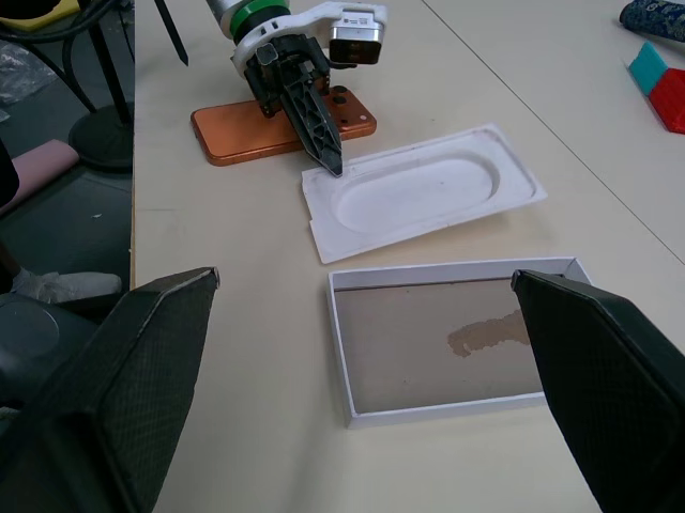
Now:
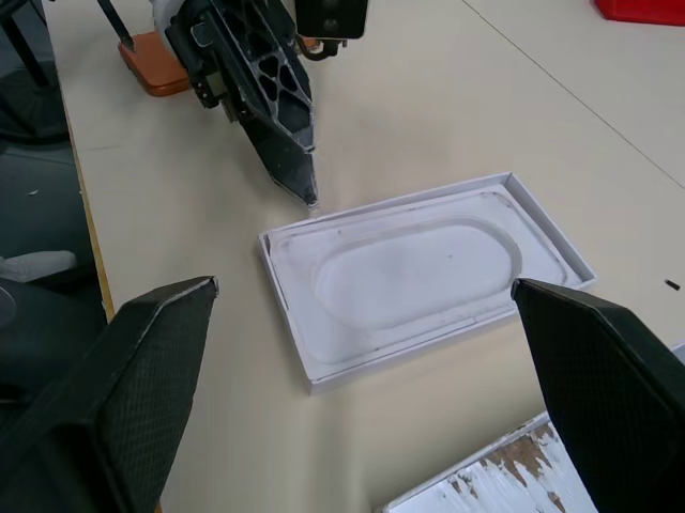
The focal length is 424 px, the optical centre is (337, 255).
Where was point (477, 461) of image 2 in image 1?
out of view
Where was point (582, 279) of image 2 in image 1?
hidden
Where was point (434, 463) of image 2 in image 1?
out of view
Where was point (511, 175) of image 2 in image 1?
hidden
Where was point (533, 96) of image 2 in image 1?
[583, 203]
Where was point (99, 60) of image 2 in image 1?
[172, 123]
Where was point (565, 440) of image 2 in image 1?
on the gripper
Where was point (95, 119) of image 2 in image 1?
[158, 177]
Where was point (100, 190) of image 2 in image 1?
[149, 247]
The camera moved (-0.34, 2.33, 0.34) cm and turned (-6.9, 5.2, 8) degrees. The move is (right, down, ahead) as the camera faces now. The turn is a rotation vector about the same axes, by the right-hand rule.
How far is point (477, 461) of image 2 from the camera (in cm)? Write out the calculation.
Match in image 1: out of view, so can't triangulate
Estimated depth: about 19.7 cm
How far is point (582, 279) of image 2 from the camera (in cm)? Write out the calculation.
Match in image 1: hidden, so can't triangulate
Estimated depth: about 26.3 cm
